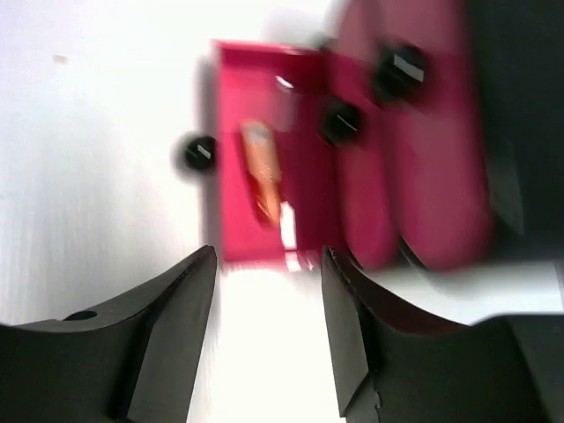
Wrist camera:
- Is the black round knob at [398, 78] more than 4.4 cm in width?
(A) Yes (B) No
- B
